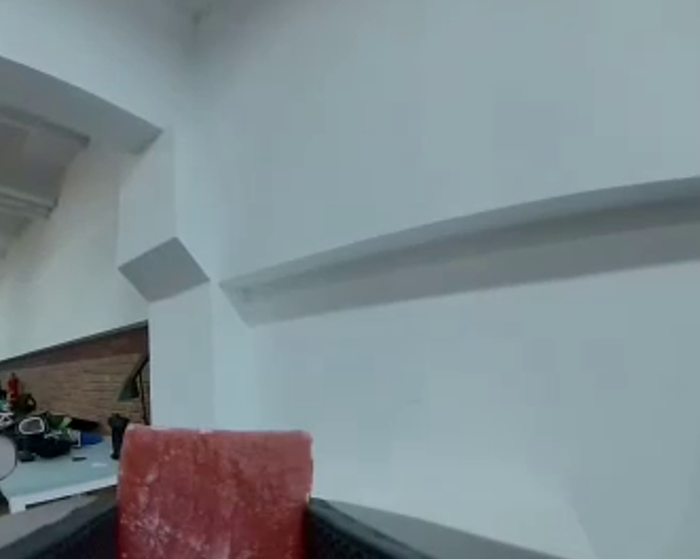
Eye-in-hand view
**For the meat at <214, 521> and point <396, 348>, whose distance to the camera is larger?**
point <396, 348>

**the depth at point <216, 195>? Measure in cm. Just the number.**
116.8

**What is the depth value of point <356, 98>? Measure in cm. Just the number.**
100.9

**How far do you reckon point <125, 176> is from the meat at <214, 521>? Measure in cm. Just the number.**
154.9

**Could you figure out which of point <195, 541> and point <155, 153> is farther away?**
point <155, 153>

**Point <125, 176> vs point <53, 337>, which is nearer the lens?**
point <125, 176>

